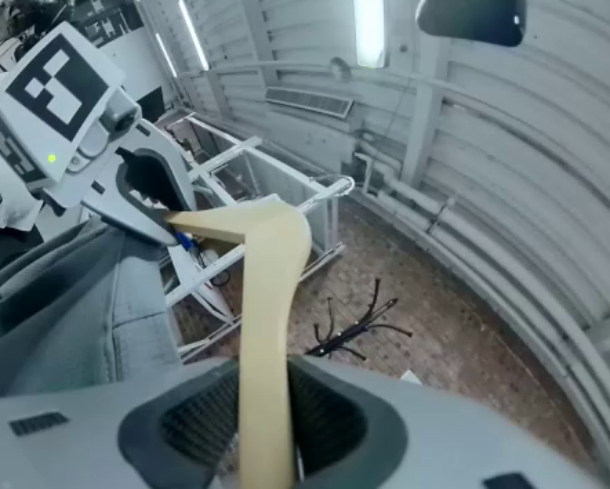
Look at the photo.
Depth-wise, of the spot at (246, 177) and the spot at (309, 304), the nearer is the spot at (309, 304).
Seen from the camera, of the spot at (133, 149) and the spot at (425, 247) the further one is the spot at (425, 247).
From the viewpoint of this photo, the spot at (144, 148) is 0.14 meters away.
In the comparison between the spot at (238, 122) and the spot at (376, 272), the closer to the camera is the spot at (376, 272).
